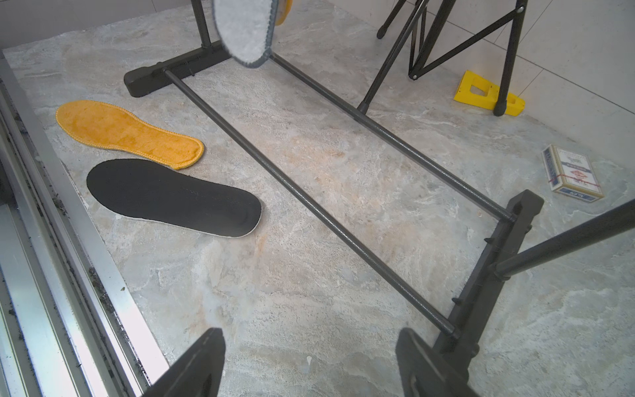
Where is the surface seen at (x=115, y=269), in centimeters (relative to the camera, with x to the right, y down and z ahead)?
(-21.7, 6.1, 25.0)

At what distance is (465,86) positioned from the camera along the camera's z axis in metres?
0.46

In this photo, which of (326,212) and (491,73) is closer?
(326,212)

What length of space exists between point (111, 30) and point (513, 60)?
79.4 cm

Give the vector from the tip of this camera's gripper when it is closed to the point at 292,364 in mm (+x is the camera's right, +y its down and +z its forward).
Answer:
(-16, 94, 129)

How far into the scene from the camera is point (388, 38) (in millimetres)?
560

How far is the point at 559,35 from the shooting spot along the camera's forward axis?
0.39m

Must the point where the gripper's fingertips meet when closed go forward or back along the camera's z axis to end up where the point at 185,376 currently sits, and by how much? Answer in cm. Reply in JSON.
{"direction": "back", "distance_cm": 2.8}

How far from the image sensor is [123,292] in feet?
0.79

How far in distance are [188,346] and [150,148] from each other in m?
0.26

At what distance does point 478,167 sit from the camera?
14.84 inches

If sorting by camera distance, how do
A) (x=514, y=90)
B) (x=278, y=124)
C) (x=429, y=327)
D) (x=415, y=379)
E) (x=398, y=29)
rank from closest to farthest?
(x=415, y=379)
(x=429, y=327)
(x=278, y=124)
(x=514, y=90)
(x=398, y=29)

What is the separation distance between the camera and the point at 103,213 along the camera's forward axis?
280mm

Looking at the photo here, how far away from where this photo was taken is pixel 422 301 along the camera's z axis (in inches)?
9.89

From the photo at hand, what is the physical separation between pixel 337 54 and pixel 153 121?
0.40 metres

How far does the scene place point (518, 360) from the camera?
24.9 centimetres

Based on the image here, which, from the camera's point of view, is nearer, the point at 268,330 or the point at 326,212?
the point at 268,330

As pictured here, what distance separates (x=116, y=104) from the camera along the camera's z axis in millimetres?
373

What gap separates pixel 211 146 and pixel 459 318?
389 millimetres

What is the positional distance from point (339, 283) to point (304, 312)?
2.02 inches

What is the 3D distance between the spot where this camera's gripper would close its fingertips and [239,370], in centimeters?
16.9

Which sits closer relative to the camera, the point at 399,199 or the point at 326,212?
the point at 326,212

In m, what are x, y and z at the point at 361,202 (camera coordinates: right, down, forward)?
(0.078, -0.010, 0.321)

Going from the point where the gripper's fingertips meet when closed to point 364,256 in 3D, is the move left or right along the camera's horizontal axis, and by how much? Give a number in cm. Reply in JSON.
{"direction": "right", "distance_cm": 6.8}

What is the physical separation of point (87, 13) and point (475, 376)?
0.92 meters

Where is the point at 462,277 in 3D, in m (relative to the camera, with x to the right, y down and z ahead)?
(0.195, 0.078, 0.279)

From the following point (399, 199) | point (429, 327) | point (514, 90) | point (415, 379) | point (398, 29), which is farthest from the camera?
point (398, 29)
